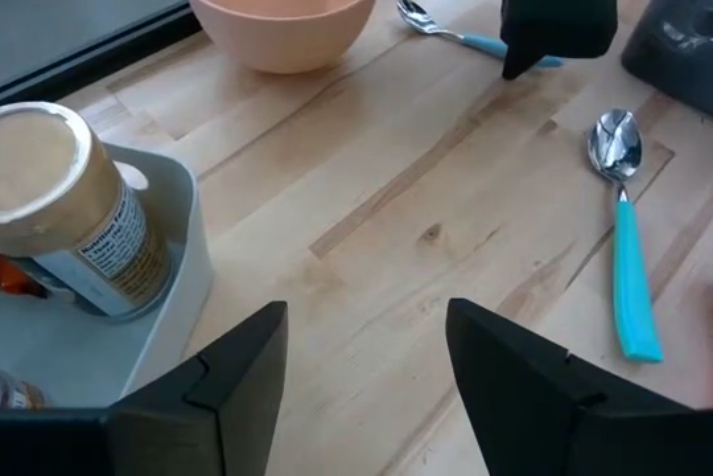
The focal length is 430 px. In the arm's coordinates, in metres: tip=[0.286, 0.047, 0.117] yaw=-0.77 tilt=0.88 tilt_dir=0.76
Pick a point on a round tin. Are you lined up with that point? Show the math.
Round tin: pixel (36, 198)
Going straight down, the gripper lands at: (338, 406)
Gap right in the picture ≈ -0.114 m
Gap up in the picture ≈ 0.050 m
Picture right, in the arm's axes = (cos(yaw), sin(yaw)) = (cos(-0.77), sin(-0.77)) = (0.718, -0.696)
Picture up, in the arm's axes = (-sin(yaw), cos(yaw)) = (0.696, 0.718)
Move = gap right × picture right + gap up × picture up = -0.114 × (0.718, -0.696) + 0.050 × (0.696, 0.718) = (-0.047, 0.115) m
Target = tip + move = (0.286, 0.047) + (-0.047, 0.115) = (0.239, 0.162) m
Length of the move = √((-0.047)² + 0.115²) = 0.124 m
Lined up (within 0.02 m)? 0.124 ≥ 0.02, so no
